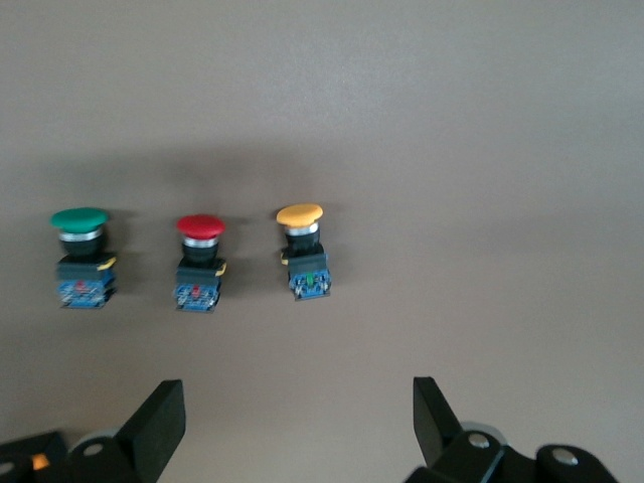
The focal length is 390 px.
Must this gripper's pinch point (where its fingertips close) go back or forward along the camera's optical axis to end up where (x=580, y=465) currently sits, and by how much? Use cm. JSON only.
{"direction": "back", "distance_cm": 7.3}

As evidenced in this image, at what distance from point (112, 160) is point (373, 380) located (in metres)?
0.323

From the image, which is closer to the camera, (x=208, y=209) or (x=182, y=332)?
(x=208, y=209)

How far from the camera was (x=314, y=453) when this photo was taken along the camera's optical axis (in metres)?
0.431

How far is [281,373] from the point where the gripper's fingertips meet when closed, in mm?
244

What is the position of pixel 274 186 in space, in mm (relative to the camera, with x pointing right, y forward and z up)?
(-43, 336, 49)

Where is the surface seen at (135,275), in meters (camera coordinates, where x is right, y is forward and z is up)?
(-0.169, 0.346, -0.029)

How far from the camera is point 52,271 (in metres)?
0.336

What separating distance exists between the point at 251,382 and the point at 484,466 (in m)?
0.332

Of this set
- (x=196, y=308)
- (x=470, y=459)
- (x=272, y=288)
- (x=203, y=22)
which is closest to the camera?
(x=470, y=459)

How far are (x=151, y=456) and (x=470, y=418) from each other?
1.349 feet

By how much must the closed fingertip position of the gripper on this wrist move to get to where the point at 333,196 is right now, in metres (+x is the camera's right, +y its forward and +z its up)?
(0.019, 0.181, 0.101)

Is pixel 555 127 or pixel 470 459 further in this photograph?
pixel 555 127

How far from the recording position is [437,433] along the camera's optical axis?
0.116m

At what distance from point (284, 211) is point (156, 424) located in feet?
0.740

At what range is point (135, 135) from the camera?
310 millimetres

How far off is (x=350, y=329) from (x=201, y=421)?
0.183m

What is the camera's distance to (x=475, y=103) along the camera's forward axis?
33.2 centimetres

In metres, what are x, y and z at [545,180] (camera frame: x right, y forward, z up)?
(0.207, 0.362, 0.059)

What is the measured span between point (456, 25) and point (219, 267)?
0.912 feet

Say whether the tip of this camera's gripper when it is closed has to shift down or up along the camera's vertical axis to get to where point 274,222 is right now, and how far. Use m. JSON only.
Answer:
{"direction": "up", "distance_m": 0.078}

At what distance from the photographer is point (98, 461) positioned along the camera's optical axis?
98 millimetres

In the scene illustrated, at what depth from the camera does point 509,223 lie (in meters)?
0.371

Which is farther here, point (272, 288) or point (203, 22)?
point (272, 288)

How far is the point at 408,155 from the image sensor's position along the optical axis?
1.115ft

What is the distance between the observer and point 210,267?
33.3 cm

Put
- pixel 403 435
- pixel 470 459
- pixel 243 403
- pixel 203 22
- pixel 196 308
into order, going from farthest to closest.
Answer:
pixel 403 435, pixel 243 403, pixel 196 308, pixel 203 22, pixel 470 459
